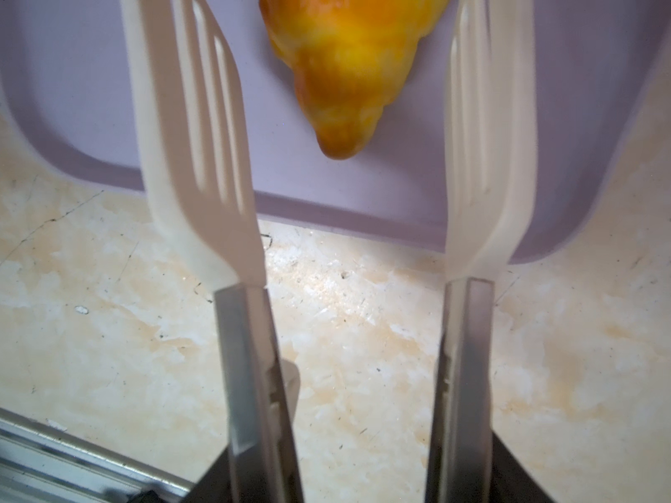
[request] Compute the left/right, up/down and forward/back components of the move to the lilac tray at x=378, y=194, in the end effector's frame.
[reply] 0.011 m right, 0.045 m up and 0.074 m forward
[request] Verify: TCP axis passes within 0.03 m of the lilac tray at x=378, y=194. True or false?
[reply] False
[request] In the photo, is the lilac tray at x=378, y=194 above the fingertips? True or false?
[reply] True
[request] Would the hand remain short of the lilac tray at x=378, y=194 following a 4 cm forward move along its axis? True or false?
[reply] True
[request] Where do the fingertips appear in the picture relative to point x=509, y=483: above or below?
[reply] Above
